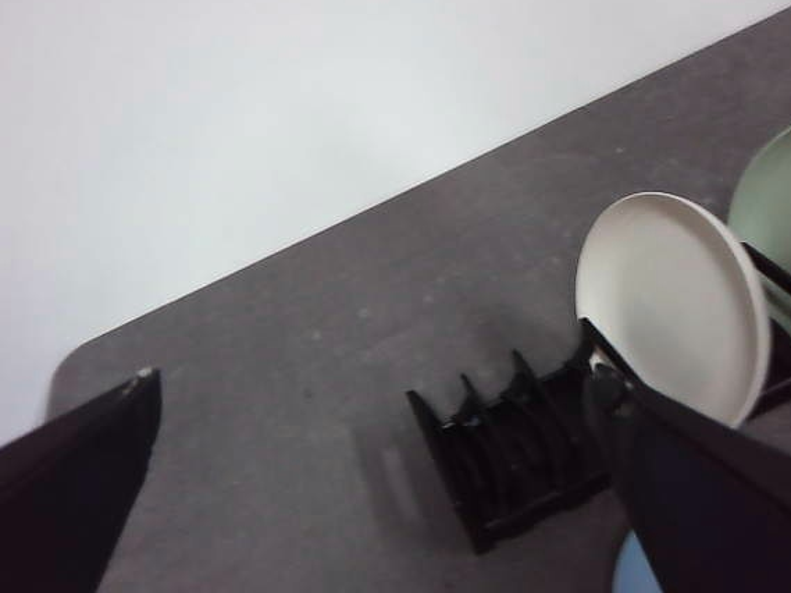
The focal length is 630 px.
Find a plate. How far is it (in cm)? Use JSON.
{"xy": [667, 283], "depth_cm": 52.3}
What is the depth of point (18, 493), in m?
0.086
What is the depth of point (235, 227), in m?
0.891
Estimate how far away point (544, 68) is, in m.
0.887
